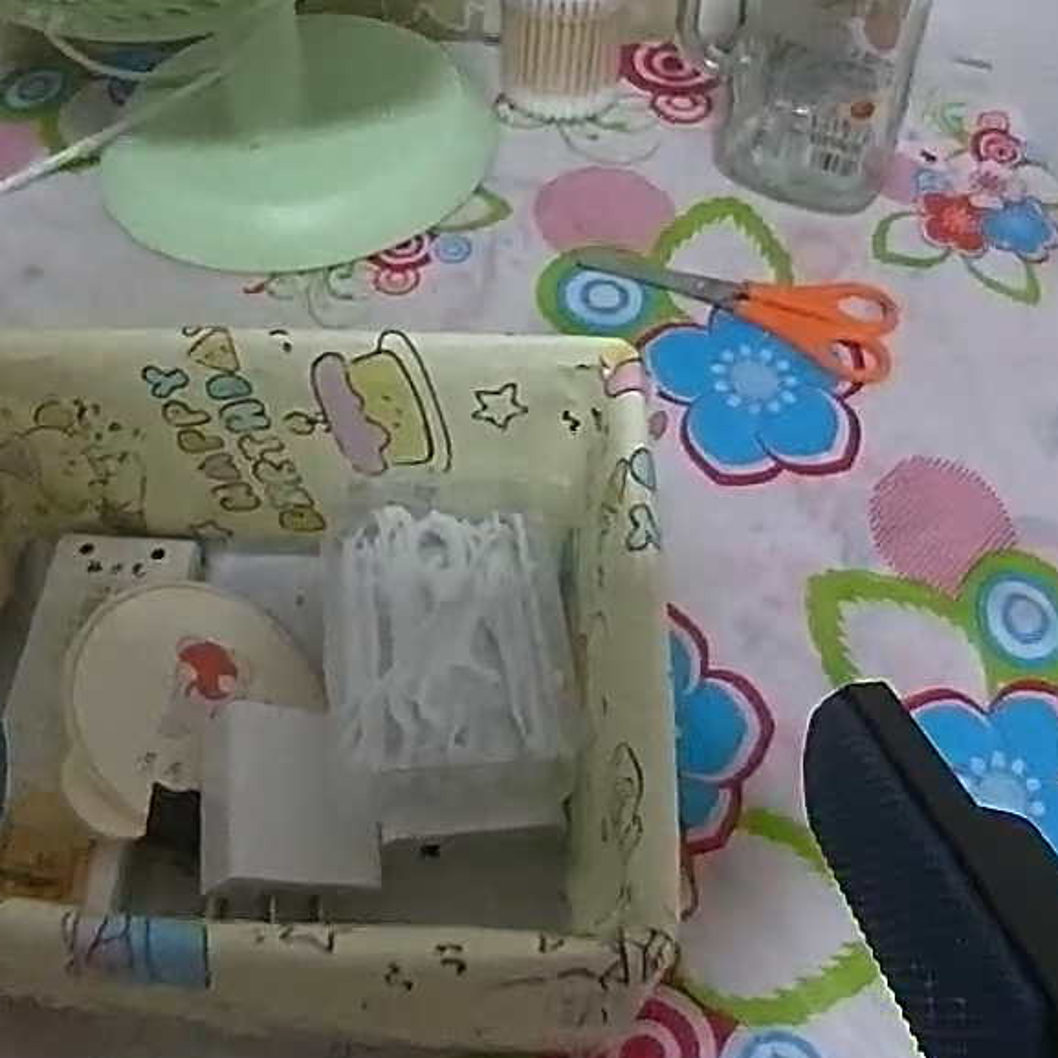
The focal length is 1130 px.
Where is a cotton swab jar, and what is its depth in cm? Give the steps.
Position in the image: (563, 26)
Edges: (502, 21), (619, 24)
Apparent span = √((619 − 502)² + (24 − 21)²) = 117 px
Physical span ≈ 5.2 cm
Depth = focal length × physical span / apparent span = 1130 × 5.2 / 117 = 50.2 cm
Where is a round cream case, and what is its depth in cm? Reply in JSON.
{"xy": [184, 686], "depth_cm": 29.0}
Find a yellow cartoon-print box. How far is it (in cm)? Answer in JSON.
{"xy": [303, 961], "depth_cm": 18.2}
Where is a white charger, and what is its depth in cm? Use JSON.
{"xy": [294, 805], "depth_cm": 25.9}
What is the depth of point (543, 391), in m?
0.287
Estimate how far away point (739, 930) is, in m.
0.269
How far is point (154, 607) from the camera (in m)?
0.301
